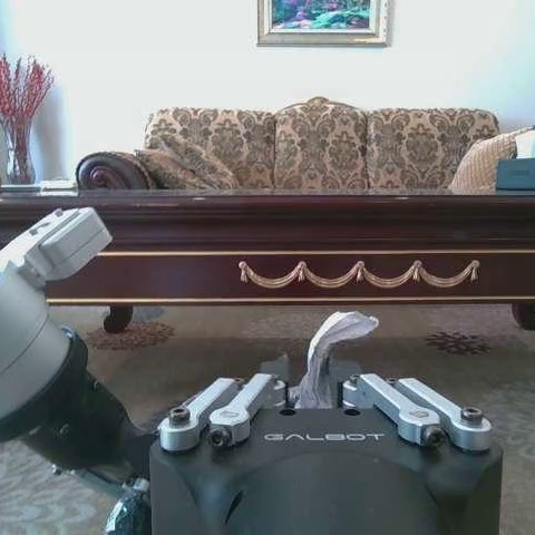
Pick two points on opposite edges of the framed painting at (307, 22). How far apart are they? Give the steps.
True size ~ 77.5 cm
Edge pixels: (259, 22), (387, 22)
Size in the image = 387 - 259 = 128 px
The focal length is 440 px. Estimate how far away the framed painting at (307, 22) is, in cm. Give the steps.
Depth = focal length * true size / size in the image = 440 * 77.5 / 128 = 266.4 cm
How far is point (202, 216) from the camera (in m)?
0.78
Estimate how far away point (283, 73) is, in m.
2.70
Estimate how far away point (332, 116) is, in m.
2.49
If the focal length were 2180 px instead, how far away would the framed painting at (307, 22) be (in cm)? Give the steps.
Depth = focal length * true size / size in the image = 2180 * 77.5 / 128 = 1319.9 cm
